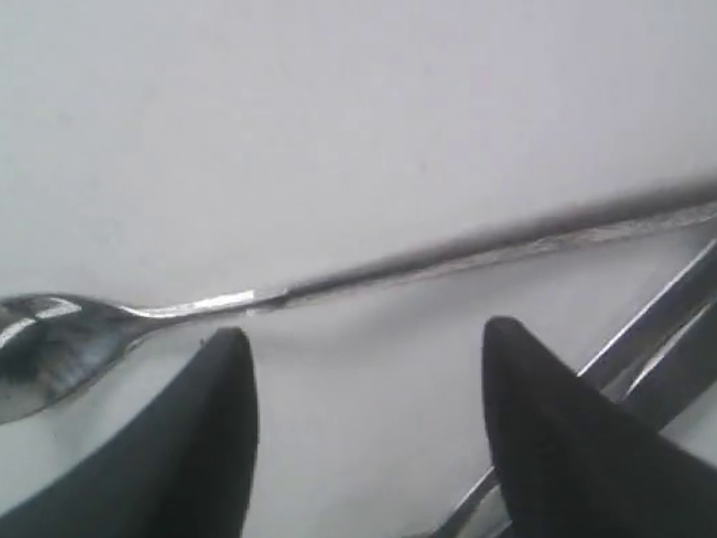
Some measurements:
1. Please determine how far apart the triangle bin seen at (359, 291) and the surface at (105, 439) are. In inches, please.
The camera can't see the triangle bin from here.
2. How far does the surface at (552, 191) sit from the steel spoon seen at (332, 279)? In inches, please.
About 2.4 inches, straight-line.
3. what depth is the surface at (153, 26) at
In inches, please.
Estimated at 6.5 inches.
